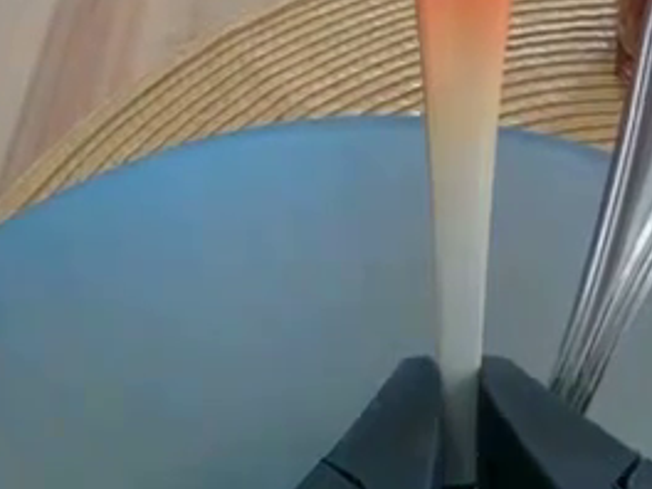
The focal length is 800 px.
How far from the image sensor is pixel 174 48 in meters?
0.261

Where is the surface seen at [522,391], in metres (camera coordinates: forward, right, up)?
(0.091, 0.023, -0.017)

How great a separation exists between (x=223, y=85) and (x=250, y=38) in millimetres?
23

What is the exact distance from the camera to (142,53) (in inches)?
10.34

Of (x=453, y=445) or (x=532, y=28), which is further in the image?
(x=532, y=28)

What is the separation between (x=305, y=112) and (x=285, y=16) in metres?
0.045

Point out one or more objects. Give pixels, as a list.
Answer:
- pale blue bowl (55, 391)

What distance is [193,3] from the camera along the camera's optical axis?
0.274m

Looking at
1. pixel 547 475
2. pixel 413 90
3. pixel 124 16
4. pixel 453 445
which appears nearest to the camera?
pixel 547 475

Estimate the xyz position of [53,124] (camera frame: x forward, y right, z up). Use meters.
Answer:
(0.249, -0.081, 0.036)

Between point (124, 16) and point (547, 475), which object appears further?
point (124, 16)

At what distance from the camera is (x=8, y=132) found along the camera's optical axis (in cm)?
25.0

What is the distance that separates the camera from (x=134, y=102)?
24.7 cm

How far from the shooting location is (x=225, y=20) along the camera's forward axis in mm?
266

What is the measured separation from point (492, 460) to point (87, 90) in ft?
0.667

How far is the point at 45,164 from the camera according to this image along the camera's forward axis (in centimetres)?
23.8

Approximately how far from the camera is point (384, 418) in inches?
3.32

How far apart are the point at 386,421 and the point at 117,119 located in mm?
181
